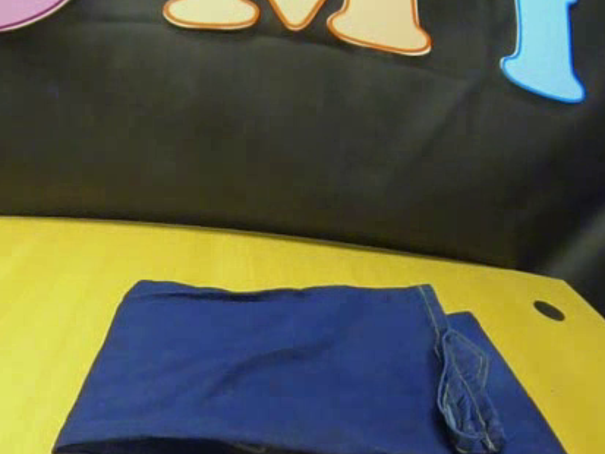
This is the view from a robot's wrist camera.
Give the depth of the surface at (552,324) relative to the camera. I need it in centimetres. The depth is 57.2cm.
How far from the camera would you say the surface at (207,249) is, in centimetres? It's roughly 58.1cm from the lens.
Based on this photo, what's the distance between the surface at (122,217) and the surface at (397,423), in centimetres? They're about 48.5cm apart.
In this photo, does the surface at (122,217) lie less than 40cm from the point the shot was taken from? no
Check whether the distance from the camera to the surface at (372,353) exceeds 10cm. yes
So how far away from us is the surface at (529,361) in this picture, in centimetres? Maybe 46.3cm.
